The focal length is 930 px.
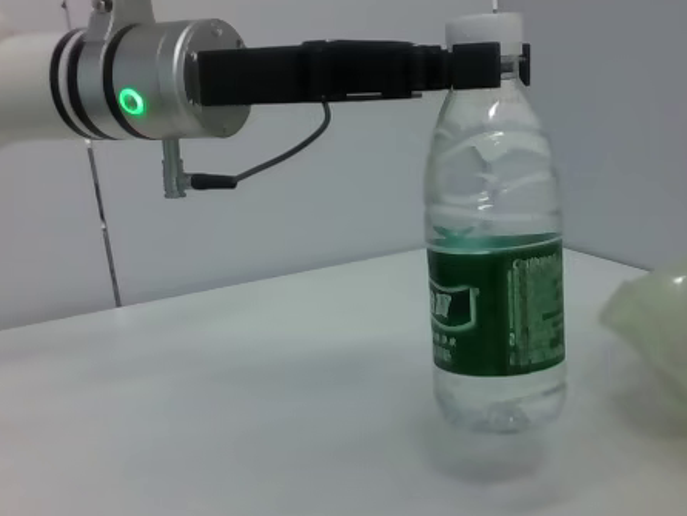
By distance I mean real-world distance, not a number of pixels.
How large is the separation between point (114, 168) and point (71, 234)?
0.070 metres

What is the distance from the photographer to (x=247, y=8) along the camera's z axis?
85.2 centimetres

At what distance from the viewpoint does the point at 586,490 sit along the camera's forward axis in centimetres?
42.3

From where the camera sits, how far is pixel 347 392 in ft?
1.897

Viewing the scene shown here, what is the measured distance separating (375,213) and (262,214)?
11.5 centimetres

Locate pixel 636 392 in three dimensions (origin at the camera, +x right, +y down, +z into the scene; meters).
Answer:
(0.169, 0.077, 0.530)

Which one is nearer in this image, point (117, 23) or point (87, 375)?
point (117, 23)

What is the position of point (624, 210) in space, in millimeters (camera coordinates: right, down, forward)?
(242, -41, 795)

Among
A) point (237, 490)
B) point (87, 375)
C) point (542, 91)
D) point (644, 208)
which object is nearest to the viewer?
point (237, 490)

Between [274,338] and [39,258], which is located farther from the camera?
[39,258]

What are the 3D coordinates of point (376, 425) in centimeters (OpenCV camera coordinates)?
(1.9, 9.5, 52.2)

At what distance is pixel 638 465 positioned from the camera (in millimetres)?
441

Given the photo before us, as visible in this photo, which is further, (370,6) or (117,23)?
(370,6)

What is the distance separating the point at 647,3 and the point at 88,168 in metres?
0.488

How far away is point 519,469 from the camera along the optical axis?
452 mm

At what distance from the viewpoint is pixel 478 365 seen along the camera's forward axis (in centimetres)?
40.5

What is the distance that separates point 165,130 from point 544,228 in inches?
7.57

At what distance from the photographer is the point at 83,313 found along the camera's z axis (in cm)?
85.7

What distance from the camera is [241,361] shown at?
661 mm

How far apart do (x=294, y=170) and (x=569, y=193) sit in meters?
0.261

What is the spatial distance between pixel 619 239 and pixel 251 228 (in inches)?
13.40

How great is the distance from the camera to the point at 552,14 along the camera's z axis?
33.35 inches

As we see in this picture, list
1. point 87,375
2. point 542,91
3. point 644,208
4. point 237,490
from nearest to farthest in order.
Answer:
point 237,490 < point 87,375 < point 644,208 < point 542,91
